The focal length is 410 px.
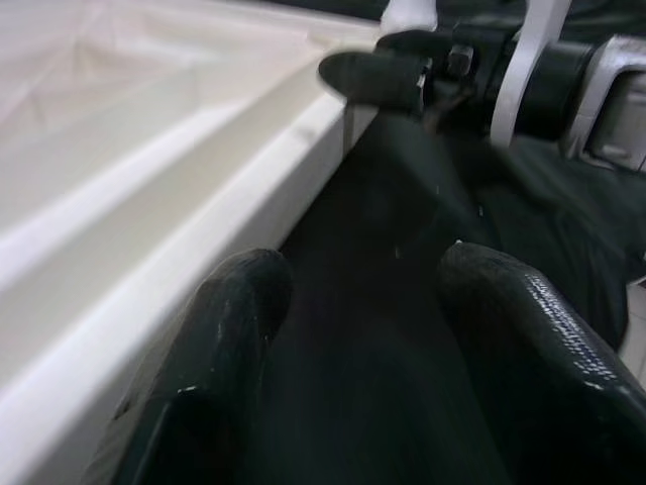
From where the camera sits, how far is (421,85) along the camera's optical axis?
18.1cm

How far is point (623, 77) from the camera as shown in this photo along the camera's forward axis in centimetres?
16.7

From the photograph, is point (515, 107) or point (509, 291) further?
point (515, 107)

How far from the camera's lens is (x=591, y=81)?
0.564ft

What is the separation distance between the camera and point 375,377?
154 mm

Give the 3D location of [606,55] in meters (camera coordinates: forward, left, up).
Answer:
(0.169, -0.116, 0.077)

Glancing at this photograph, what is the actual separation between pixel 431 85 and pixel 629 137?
88 mm

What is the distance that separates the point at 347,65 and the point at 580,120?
108 millimetres

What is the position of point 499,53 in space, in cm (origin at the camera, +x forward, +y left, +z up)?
(18.1, -7.6, 8.4)

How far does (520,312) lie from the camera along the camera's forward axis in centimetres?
6.7

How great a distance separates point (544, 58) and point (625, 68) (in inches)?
1.21

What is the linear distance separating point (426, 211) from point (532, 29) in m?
0.103

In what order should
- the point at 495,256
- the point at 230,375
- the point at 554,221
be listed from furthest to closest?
the point at 554,221, the point at 495,256, the point at 230,375

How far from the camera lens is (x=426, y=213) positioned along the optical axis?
0.779 feet

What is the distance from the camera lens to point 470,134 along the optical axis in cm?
20.4

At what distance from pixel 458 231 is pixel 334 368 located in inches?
4.47

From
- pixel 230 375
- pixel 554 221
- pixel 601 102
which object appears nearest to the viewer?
pixel 230 375

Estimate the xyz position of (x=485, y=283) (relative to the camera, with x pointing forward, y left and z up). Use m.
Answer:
(0.076, -0.029, -0.008)

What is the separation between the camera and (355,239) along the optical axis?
0.700 feet

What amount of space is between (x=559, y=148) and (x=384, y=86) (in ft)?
0.293

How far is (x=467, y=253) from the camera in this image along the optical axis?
8.8 centimetres

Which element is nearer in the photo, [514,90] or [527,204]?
[514,90]

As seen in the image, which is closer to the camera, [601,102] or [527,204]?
[601,102]
